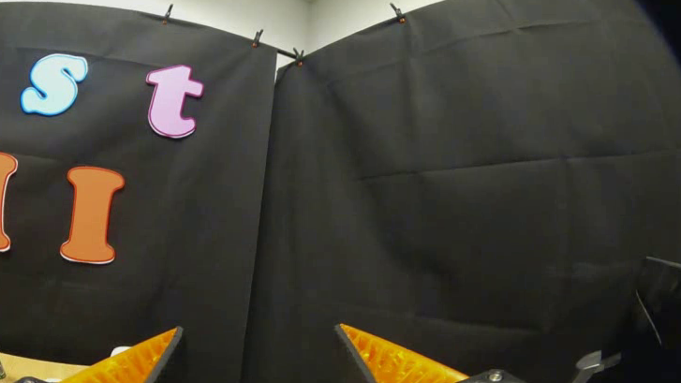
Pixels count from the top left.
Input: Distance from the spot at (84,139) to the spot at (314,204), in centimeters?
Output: about 72.5cm
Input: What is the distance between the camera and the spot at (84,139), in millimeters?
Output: about 578mm
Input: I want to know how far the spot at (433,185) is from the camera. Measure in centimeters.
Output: about 66.5cm
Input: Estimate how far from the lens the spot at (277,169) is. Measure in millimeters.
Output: about 1045mm
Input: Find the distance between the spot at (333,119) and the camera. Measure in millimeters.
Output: about 955mm
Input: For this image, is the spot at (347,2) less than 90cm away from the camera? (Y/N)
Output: N
